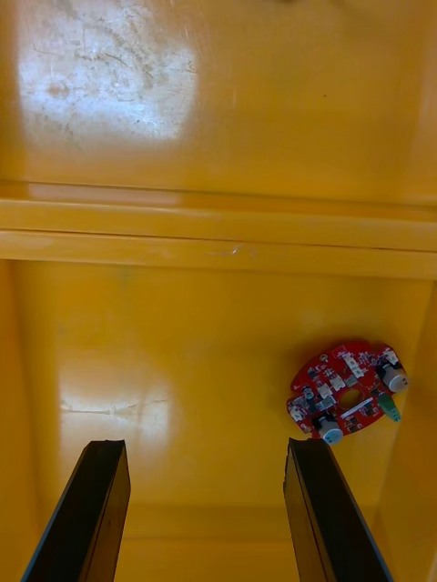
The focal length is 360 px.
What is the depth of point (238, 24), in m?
0.208
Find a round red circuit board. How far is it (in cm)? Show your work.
Pixel: (348, 383)
Edges: (293, 417), (397, 360)
Size in pixels = √((397 − 293)² + (417 − 360)²) = 119 px
Actual size ≈ 8.7 cm
Depth = focal length × actual size ÷ size in pixels = 360 × 8.7 ÷ 119 = 26.3 cm
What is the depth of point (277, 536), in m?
0.324
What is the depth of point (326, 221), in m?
0.179
